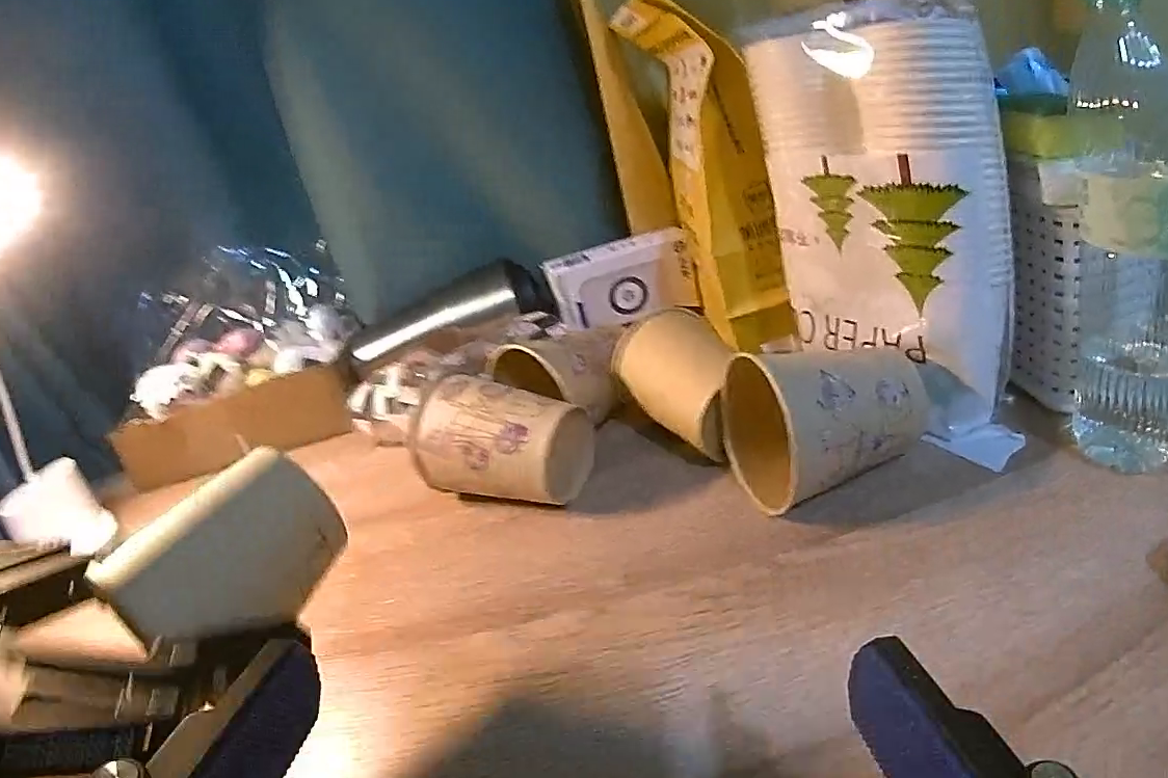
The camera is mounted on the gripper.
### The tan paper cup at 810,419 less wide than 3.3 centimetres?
No.

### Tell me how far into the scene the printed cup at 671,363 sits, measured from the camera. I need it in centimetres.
Around 34.1 centimetres.

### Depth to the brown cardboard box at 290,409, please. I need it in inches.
Around 19.6 inches.

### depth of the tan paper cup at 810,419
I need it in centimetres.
Around 25.5 centimetres.

